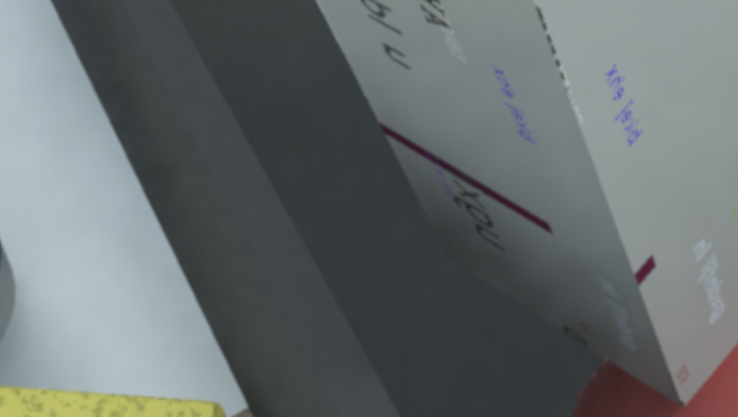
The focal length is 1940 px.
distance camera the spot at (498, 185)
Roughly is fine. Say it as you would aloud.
Thirty-three centimetres.
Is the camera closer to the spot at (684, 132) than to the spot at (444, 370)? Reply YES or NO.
YES.
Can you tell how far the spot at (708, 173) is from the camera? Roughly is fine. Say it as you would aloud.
Thirty-two centimetres.
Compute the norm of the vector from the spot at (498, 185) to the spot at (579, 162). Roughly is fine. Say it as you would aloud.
Four centimetres.
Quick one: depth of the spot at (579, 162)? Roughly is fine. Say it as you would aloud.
Twenty-nine centimetres.
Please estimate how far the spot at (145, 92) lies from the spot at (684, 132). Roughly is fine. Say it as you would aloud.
Thirteen centimetres.
